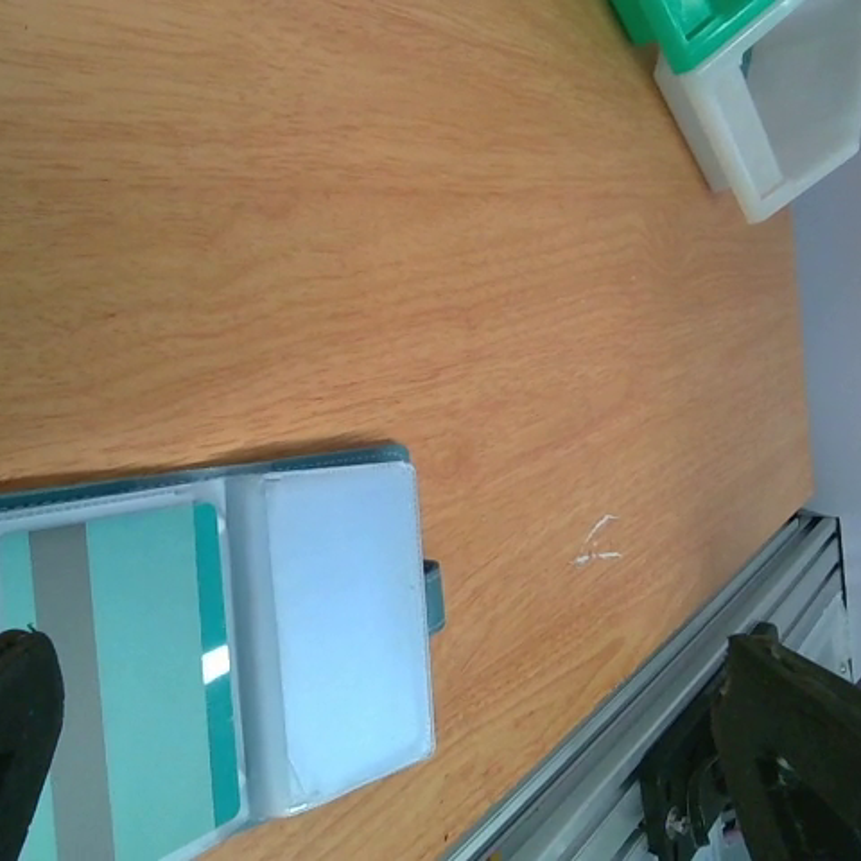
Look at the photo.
Exercise: find the lateral displacement from the fingertips to the striped teal card located at x=122, y=587. Spell it out.
Answer:
left by six centimetres
fingertips to the striped teal card located at x=122, y=587, forward component along the gripper's axis only? Spell it out.
Answer:
six centimetres
